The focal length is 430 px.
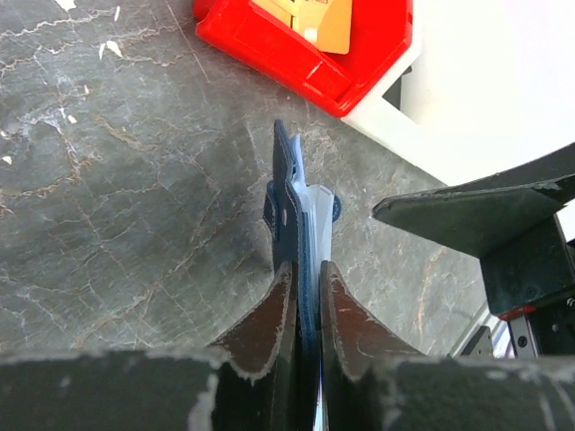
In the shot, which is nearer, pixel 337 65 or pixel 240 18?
pixel 240 18

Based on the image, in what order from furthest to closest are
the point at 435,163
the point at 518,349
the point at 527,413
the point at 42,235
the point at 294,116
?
the point at 435,163 → the point at 294,116 → the point at 518,349 → the point at 42,235 → the point at 527,413

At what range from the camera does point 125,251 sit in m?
0.208

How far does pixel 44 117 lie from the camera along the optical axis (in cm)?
18.5

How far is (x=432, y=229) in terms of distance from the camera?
222 mm

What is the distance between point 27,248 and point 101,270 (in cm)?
3.1

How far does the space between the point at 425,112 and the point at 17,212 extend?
1.047 ft

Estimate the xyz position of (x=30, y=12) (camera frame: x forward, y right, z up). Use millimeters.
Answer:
(183, -105, 84)

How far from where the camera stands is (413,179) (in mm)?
432

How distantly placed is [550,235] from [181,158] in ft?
0.638

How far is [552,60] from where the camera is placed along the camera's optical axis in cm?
60.1

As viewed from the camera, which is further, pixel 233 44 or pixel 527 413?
pixel 233 44

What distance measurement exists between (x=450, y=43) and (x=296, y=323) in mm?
356

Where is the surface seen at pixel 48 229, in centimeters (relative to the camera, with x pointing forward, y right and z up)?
(18.4, -9.9, -0.6)

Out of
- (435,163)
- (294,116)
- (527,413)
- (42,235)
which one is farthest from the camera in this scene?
(435,163)

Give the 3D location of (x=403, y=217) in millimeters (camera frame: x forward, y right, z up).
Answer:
(215, 59, -1)

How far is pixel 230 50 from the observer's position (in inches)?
8.85

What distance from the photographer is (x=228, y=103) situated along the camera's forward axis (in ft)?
0.849

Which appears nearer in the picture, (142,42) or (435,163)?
(142,42)

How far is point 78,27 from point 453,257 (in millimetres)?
445

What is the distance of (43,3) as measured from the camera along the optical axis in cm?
18.7

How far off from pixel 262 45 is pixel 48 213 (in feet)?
0.434

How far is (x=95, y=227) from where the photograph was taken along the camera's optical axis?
0.198 m
